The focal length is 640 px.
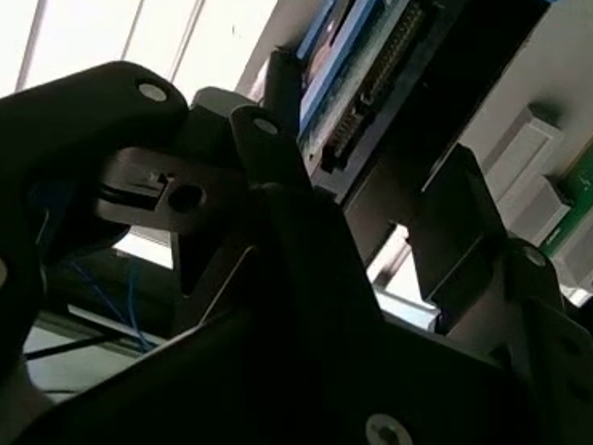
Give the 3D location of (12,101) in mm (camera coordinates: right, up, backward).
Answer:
(-41, 18, -92)

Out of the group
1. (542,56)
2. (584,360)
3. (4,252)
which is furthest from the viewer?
(542,56)

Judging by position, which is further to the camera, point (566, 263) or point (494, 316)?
point (566, 263)

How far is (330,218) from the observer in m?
0.092

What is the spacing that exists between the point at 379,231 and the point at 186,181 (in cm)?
4.9

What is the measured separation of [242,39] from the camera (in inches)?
10.72

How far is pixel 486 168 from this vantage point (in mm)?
287

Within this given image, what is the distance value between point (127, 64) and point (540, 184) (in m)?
0.232

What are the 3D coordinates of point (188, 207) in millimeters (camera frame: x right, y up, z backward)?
(-19, 3, -111)

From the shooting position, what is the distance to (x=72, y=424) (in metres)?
0.063

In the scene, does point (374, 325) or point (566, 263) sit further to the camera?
point (566, 263)

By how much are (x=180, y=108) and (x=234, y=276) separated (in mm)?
32

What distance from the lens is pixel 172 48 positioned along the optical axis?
0.277 m

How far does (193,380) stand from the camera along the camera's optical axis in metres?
0.072

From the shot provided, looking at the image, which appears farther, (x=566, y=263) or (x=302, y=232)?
(x=566, y=263)

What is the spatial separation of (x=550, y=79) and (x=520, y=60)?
17 mm

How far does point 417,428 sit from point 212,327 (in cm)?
2.8

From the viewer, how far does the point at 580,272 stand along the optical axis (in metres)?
0.301

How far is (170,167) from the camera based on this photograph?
104 millimetres

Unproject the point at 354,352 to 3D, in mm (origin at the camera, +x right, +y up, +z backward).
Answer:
(7, -15, -73)

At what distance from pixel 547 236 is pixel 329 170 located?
19.1cm

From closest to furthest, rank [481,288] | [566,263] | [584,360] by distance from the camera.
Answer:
[584,360], [481,288], [566,263]

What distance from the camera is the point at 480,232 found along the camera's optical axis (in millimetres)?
123
